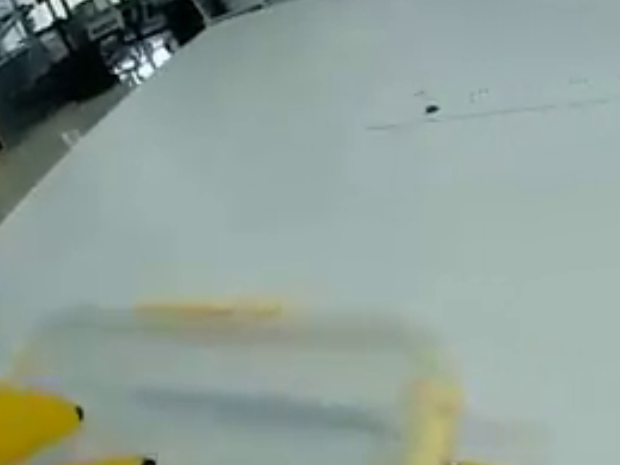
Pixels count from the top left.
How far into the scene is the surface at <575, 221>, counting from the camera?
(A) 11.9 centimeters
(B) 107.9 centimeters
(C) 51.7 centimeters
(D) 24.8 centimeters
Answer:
D
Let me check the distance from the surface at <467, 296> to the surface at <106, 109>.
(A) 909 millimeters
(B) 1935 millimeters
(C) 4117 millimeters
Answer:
C
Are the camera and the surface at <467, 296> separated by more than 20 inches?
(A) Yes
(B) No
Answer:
B
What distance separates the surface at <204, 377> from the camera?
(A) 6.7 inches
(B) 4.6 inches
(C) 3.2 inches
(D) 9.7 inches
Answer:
D
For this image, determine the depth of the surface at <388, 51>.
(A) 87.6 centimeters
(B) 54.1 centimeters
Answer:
B
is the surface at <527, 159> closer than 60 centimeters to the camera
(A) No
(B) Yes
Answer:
B
